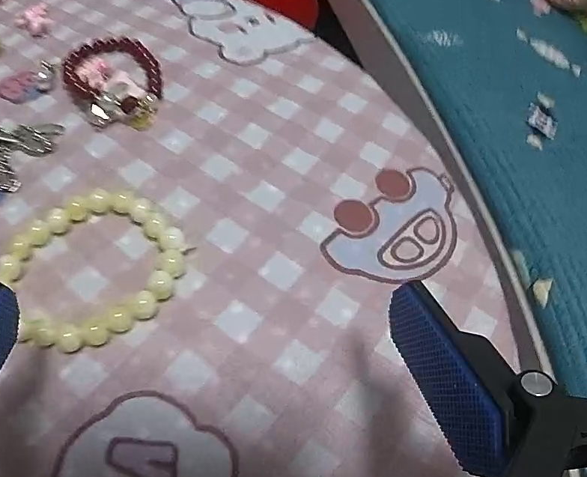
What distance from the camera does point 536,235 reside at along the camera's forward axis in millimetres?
564

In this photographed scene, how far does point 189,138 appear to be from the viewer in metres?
0.196

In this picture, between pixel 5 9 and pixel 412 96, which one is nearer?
pixel 5 9

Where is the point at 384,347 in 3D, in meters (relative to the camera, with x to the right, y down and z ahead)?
(0.031, 0.037, 0.153)

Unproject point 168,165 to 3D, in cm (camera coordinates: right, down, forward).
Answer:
(-5.2, -3.0, 18.6)

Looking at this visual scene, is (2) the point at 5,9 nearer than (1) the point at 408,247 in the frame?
No

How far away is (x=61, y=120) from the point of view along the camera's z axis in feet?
0.638

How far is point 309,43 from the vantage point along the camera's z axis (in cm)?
24.8

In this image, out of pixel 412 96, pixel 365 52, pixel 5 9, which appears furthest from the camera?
pixel 365 52

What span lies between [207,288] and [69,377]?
0.056m

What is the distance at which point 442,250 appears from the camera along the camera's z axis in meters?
0.177

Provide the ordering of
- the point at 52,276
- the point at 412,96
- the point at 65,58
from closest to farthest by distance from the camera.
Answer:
the point at 52,276
the point at 65,58
the point at 412,96

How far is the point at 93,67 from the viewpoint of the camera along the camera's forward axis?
8.35 inches

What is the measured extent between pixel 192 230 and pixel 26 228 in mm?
67

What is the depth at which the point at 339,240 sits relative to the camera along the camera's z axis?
0.175m

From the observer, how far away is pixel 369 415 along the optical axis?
0.139m

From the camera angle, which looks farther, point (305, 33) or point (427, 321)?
point (305, 33)

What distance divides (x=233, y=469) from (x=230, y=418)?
16 millimetres

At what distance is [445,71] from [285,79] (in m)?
0.616

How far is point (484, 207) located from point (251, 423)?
562 millimetres

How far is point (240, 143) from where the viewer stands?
0.198 metres

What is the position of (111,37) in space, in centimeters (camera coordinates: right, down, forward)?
(-10.0, -11.1, 22.6)

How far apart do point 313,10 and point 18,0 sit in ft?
3.690
